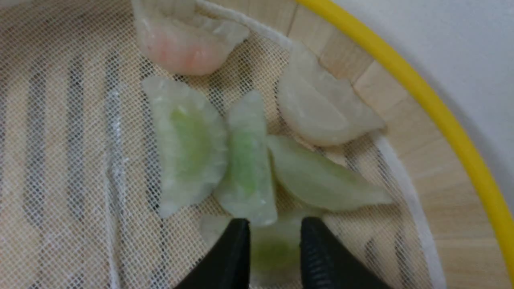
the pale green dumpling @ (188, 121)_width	2.7 centimetres
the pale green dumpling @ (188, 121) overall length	4.8 centimetres
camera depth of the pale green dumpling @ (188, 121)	14.0 centimetres
